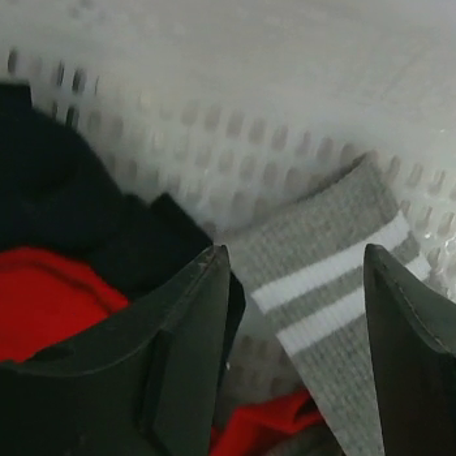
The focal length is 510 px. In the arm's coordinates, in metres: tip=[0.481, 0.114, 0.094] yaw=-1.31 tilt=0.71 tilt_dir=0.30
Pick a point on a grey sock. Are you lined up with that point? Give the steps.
Grey sock: at (297, 262)
Spot straight below the gripper: (299, 218)
Error right in the picture ≈ -0.001 m
Error up in the picture ≈ -0.018 m
Picture right, in the arm's axes = (cos(yaw), sin(yaw)) = (cos(-1.31), sin(-1.31)) = (0.258, -0.966)
Picture up, in the arm's axes = (-sin(yaw), cos(yaw)) = (0.966, 0.258)
Move = error right × picture right + error up × picture up = -0.001 × (0.258, -0.966) + (-0.018) × (0.966, 0.258) = (-0.018, -0.004) m
Goal = tip + move = (0.481, 0.114) + (-0.018, -0.004) = (0.463, 0.110) m
Length of the move = √((-0.018)² + (-0.004)²) = 0.018 m
Lined up (within 0.02 m)? 0.018 < 0.02, so yes
